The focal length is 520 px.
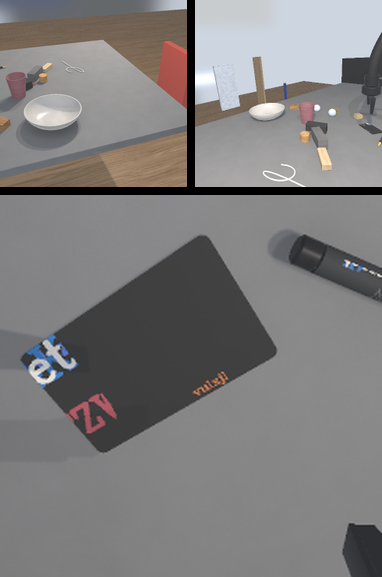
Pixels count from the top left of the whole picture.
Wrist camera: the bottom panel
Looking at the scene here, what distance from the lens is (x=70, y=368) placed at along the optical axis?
7.90 inches

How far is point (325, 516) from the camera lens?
0.778 ft

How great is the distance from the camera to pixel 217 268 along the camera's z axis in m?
0.18

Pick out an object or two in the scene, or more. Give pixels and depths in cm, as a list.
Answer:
- card [152, 347]: 19.7 cm

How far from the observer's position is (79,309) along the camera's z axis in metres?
0.19

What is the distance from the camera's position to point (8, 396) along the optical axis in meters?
0.21
